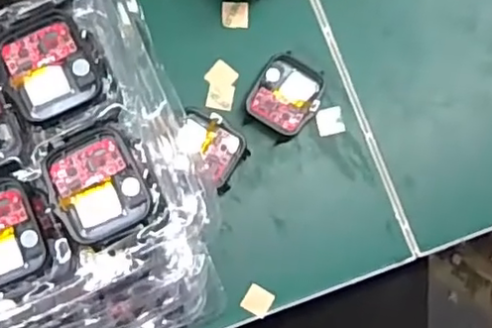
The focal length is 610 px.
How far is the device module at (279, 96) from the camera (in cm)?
36.1
